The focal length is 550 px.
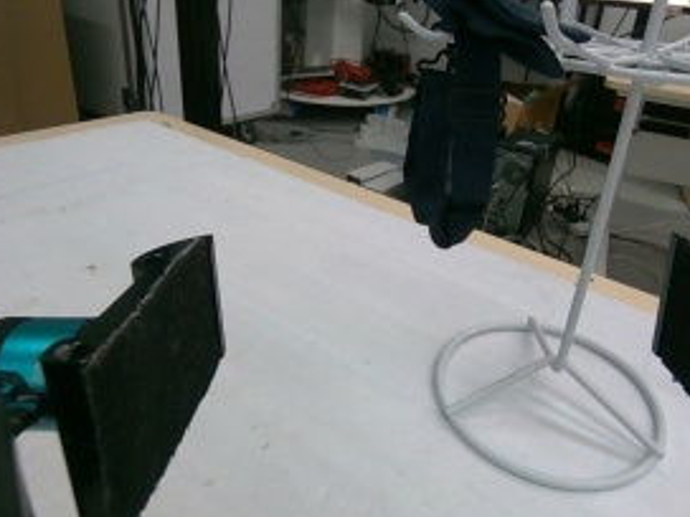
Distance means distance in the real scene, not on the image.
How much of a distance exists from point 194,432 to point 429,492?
0.126m

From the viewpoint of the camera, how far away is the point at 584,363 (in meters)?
0.356

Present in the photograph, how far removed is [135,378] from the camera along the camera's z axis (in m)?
0.072

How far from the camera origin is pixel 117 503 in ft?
0.226

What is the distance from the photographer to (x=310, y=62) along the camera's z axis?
10.270 ft

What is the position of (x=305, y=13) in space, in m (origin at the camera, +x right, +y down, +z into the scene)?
(-0.213, -1.349, 3.011)

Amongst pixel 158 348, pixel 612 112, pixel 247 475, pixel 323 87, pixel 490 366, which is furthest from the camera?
pixel 323 87

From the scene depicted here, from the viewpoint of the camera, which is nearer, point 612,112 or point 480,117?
point 480,117

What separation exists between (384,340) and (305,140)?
239.4 cm

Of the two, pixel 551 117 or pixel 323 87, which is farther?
pixel 323 87

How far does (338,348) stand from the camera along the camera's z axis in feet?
1.188

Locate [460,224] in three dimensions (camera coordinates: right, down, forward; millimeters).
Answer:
(51, -15, 242)

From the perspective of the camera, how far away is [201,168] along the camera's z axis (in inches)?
24.26

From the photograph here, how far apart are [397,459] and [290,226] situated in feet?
0.887

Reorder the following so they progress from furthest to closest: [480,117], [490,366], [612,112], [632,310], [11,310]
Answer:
[612,112] > [632,310] > [11,310] > [490,366] > [480,117]

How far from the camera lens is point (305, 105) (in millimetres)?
3079

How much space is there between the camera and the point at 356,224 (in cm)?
51.8

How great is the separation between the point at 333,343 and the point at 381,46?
10.987 feet

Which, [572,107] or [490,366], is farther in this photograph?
[572,107]

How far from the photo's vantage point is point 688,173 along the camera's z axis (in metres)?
1.661

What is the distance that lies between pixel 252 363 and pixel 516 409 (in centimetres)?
16.1

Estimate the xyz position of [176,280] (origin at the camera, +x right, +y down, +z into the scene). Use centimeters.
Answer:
(-2.5, 0.3, 8.3)

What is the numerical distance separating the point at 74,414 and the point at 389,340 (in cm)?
31.4
